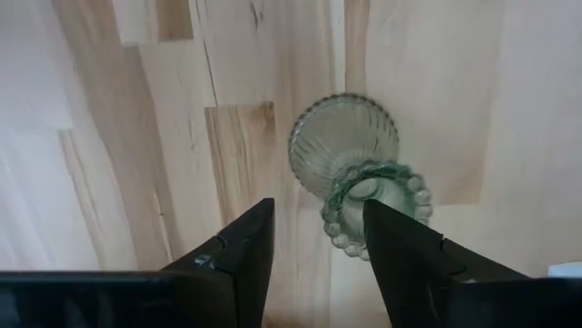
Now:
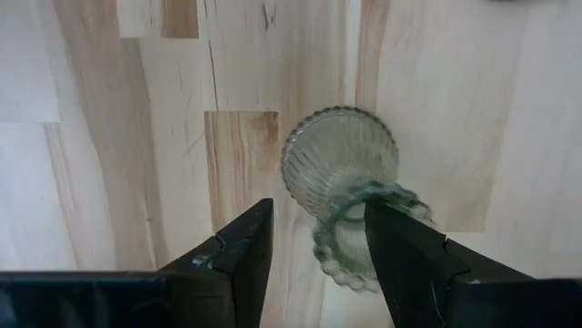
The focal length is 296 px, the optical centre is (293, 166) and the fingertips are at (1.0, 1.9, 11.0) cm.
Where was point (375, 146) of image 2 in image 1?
[372, 128]
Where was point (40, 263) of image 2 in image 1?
[66, 256]
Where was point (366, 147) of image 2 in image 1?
[364, 130]
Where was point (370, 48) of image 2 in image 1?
[356, 36]
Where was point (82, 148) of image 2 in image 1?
[94, 151]
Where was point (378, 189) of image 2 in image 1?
[375, 166]
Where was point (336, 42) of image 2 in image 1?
[323, 33]
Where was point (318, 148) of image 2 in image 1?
[320, 136]
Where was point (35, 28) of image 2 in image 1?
[40, 38]
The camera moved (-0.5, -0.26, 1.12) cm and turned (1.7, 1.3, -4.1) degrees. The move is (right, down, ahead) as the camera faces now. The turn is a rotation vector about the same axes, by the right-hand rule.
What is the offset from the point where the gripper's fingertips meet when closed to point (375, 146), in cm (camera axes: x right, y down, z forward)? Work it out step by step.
In image 1: (372, 128)
Lens distortion: small
With the camera's turn undone = (372, 128) rotated by (-1.7, -1.3, 4.1) degrees = (367, 143)
Shift in x = 367 - 375 = -8 px, too small to triangulate
Estimated depth ≈ 17.6 cm
Right of the camera = (x - centre x) · depth / focal length = (375 - 293) · 17.6 / 296 = 4.9 cm
Down from the camera = (y - centre y) · depth / focal length = (146 - 166) · 17.6 / 296 = -1.2 cm
Offset = (right, down, depth) - fingertips = (4.9, -1.2, 17.6) - (1.0, 1.9, 11.0) = (3.9, -3.1, 6.6) cm
Would closing now pinch that exact spot? no
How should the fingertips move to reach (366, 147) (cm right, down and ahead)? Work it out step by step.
In image 1: (364, 130)
Lens distortion: small
With the camera's turn undone = (364, 130) rotated by (-1.7, -1.3, 4.1) degrees = (359, 144)
Shift in x = 359 - 366 = -7 px, too small to triangulate
Estimated depth ≈ 17.5 cm
Right of the camera = (x - centre x) · depth / focal length = (366 - 293) · 17.5 / 296 = 4.3 cm
Down from the camera = (y - centre y) · depth / focal length = (147 - 166) · 17.5 / 296 = -1.1 cm
Offset = (right, down, depth) - fingertips = (4.3, -1.1, 17.5) - (1.0, 1.9, 11.0) = (3.3, -3.0, 6.5) cm
Would closing now pinch that exact spot? no
